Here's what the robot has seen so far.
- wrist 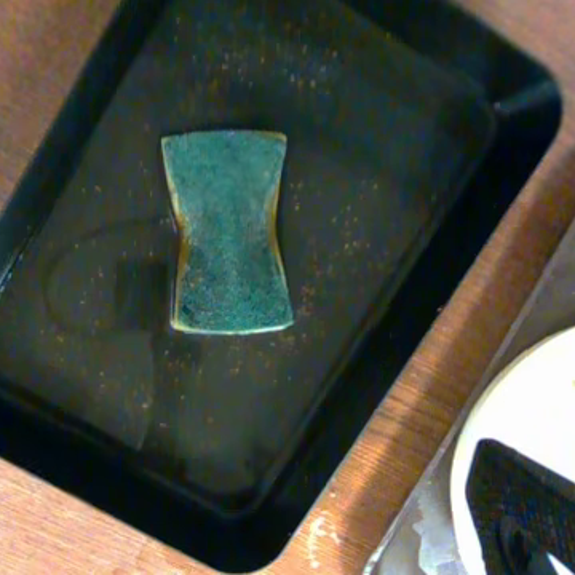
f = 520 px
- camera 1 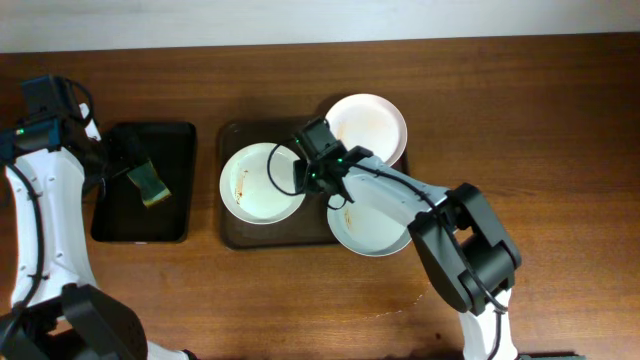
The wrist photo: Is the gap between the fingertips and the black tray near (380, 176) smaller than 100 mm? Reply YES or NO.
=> NO
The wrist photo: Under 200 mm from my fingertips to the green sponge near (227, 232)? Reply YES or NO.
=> YES
